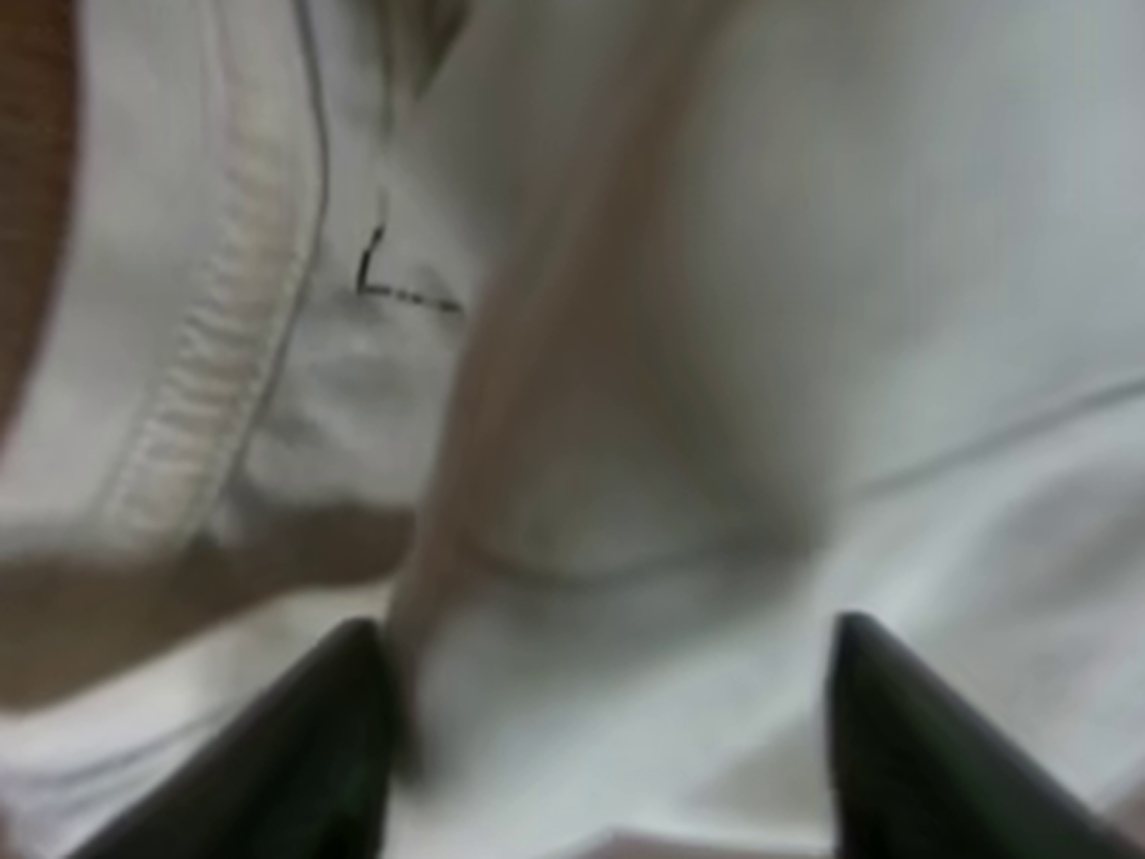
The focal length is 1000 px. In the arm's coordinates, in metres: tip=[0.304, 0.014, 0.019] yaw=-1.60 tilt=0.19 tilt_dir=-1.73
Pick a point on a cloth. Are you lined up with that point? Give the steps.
Cloth: pixel (841, 186)
Spot straight below the gripper: (579, 560)
Offset right in the picture ≈ 0.032 m
Offset up in the picture ≈ 0.036 m
Picture right, in the arm's axes = (cos(yaw), sin(yaw)) = (cos(-1.60), sin(-1.60)) = (-0.029, -1.000)
Picture up, in the arm's axes = (-sin(yaw), cos(yaw)) = (1.000, -0.029)
Move = offset right * picture right + offset up * picture up = 0.032 * (-0.029, -1.000) + 0.036 * (1.000, -0.029) = (0.035, -0.033) m
Goal = tip + move = (0.304, 0.014) + (0.035, -0.033) = (0.339, -0.019) m
Length of the move = sqrt(0.035^2 + (-0.033)^2) = 0.048 m
Lined up (within 0.02 m)? 0.048 >= 0.02, so no
